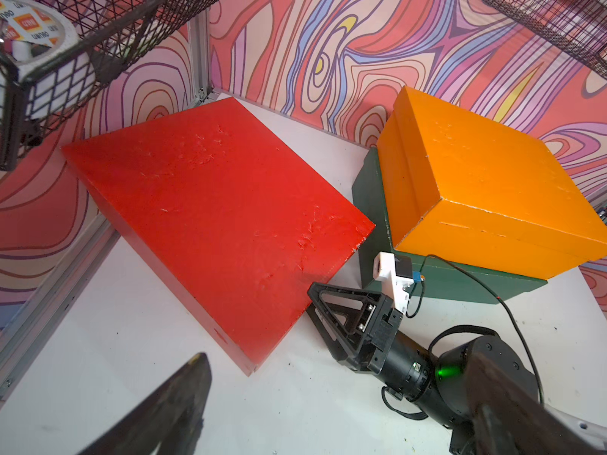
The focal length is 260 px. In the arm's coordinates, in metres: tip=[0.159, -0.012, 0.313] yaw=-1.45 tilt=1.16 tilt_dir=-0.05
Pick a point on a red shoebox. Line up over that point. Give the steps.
Red shoebox: pixel (232, 218)
Going straight down, the gripper lands at: (247, 416)
Gap right in the image ≈ -0.069 m
Gap up in the image ≈ 0.192 m
Image right, in the arm's axes = (cos(yaw), sin(yaw)) = (cos(-1.45), sin(-1.45)) = (0.121, -0.993)
Image up, in the arm's axes = (-sin(yaw), cos(yaw)) = (0.993, 0.121)
Move = gap right × image right + gap up × image up = -0.069 × (0.121, -0.993) + 0.192 × (0.993, 0.121) = (0.182, 0.092) m
New position = tip + move = (0.159, -0.012) + (0.182, 0.092) = (0.341, 0.080) m
Distance to move = √(0.182² + 0.092²) = 0.204 m
Already lined up (within 0.02 m)? 0.204 ≥ 0.02, so no
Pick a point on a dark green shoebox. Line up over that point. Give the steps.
Dark green shoebox: pixel (450, 285)
Going straight down, the gripper lands at: (247, 416)
Gap right in the image ≈ 0.316 m
Gap up in the image ≈ 0.185 m
Image right, in the arm's axes = (cos(yaw), sin(yaw)) = (cos(-1.45), sin(-1.45)) = (0.121, -0.993)
Image up, in the arm's axes = (-sin(yaw), cos(yaw)) = (0.993, 0.121)
Move = gap right × image right + gap up × image up = 0.316 × (0.121, -0.993) + 0.185 × (0.993, 0.121) = (0.222, -0.291) m
New position = tip + move = (0.159, -0.012) + (0.222, -0.291) = (0.381, -0.303) m
Distance to move = √(0.222² + (-0.291)²) = 0.366 m
Already lined up (within 0.02 m)? 0.366 ≥ 0.02, so no
